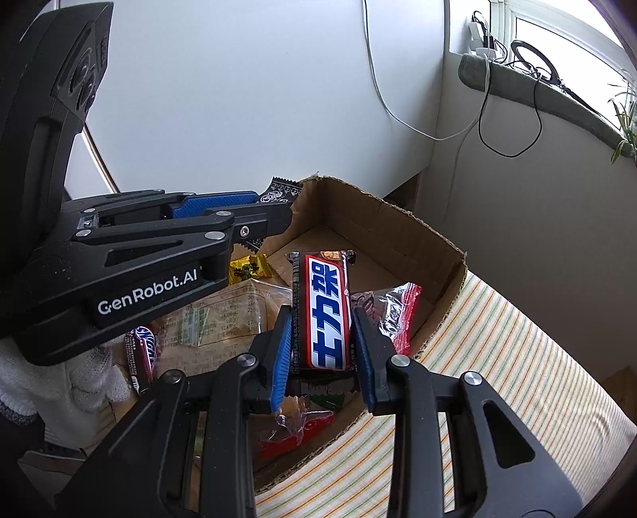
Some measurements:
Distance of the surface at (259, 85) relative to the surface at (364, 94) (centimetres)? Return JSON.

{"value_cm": 16.9}

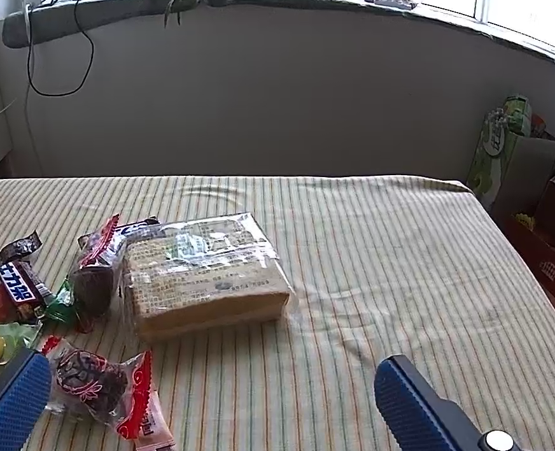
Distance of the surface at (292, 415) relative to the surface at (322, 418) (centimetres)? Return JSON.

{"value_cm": 1.8}

